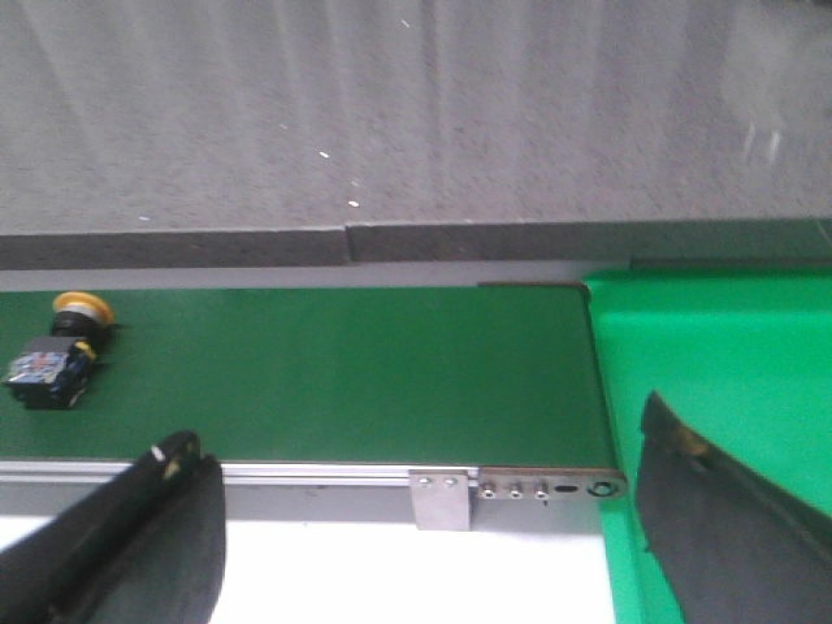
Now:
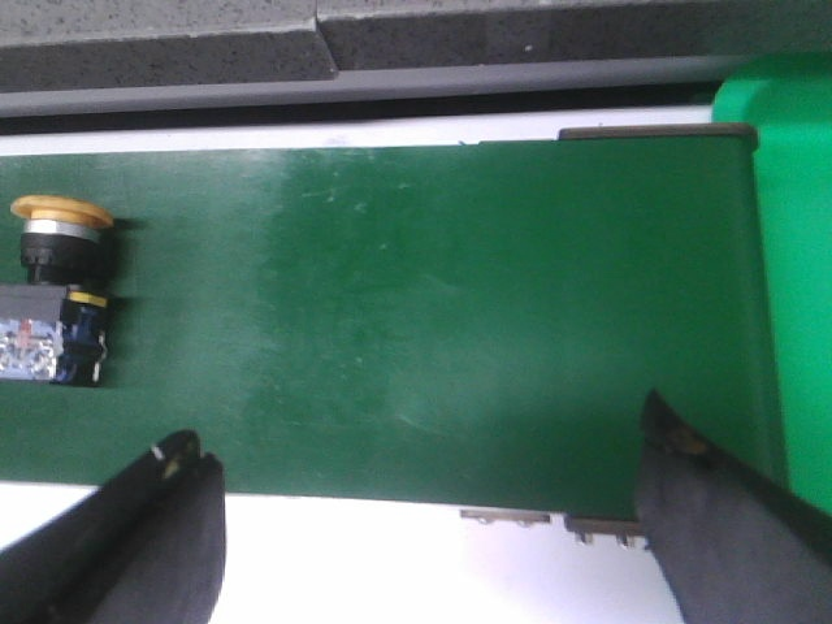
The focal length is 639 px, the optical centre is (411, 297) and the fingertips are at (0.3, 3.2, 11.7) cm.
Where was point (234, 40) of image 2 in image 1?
[296, 235]
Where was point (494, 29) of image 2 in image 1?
[442, 236]
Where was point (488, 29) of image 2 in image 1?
[439, 236]
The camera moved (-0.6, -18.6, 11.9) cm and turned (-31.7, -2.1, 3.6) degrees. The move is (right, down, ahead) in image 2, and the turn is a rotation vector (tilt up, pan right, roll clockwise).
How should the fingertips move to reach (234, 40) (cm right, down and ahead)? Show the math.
In image 1: (296, 235)
Lens distortion: small
Corrected for the turn = (296, 235) rotated by (31.7, 2.1, -3.6) degrees = (278, -177)
Disparity in y = -177 - 40 = -217 px
Pixels from centre = -177 - 297 = -474 px
Depth = (focal length · move down - pixels from centre · move ahead) / disparity = (639 · (-18.6) - (-474) · 11.9) / (-217) = (-11885.4 - (-5640.6)) / (-217) = -6244.8 / (-217) = 28.8 cm
Right of the camera ≈ -7.9 cm
Down from the camera ≈ -11.4 cm
From the fingertips = (right, down, depth) - fingertips = (-7.9, -11.4, 28.8) - (0.3, 3.2, 11.7) = (-8.2, -14.6, 17.1) cm
Is that point where the fingertips would close? no
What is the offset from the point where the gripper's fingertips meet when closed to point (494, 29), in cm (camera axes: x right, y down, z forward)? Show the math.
In image 1: (442, 236)
Lens distortion: small
Corrected for the turn = (442, 236) rotated by (31.7, 2.1, -3.6) degrees = (459, -191)
Disparity in y = -191 - 29 = -220 px
Pixels from centre = -191 - 297 = -488 px
Depth = (focal length · move down - pixels from centre · move ahead) / disparity = (639 · (-18.6) - (-488) · 11.9) / (-220) = (-11885.4 - (-5807.2)) / (-220) = -6078.2 / (-220) = 27.6 cm
Right of the camera = (x - centre x) · depth / focal length = (494 - 411) · 27.6 / 639 = 3.6 cm
Down from the camera = (y - centre y) · depth / focal length = (29 - 297) · 27.6 / 639 = -11.6 cm
From the fingertips = (right, down, depth) - fingertips = (3.6, -11.6, 27.6) - (0.3, 3.2, 11.7) = (3.3, -14.8, 15.9) cm
Is that point where the fingertips would close? no
